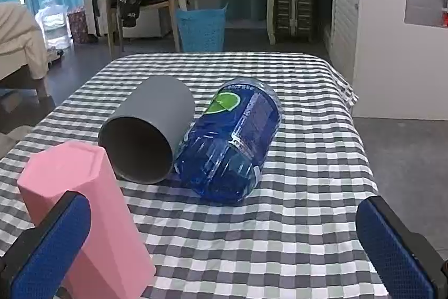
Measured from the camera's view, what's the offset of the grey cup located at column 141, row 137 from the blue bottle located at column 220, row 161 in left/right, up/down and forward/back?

Left: 8.2 cm, up: 0.8 cm, forward: 8.4 cm

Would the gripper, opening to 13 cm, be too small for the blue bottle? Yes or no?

No

